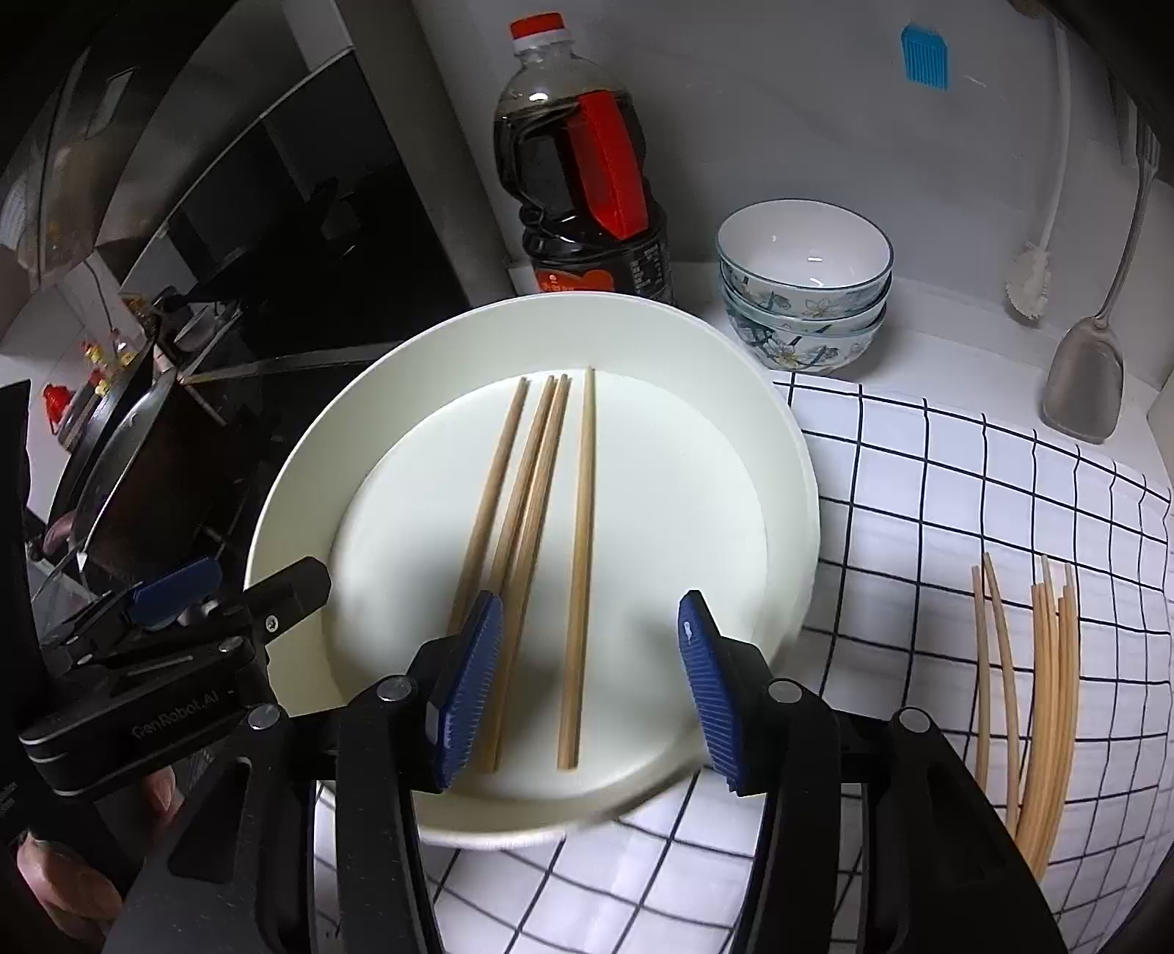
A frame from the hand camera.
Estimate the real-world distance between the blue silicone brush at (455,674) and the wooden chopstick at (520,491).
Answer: approximately 17.4 centimeters
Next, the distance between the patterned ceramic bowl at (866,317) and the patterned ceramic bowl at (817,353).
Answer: approximately 4.0 centimeters
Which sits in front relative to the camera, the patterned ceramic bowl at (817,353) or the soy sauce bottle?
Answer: the soy sauce bottle
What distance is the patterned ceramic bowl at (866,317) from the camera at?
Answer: approximately 21.6 centimeters
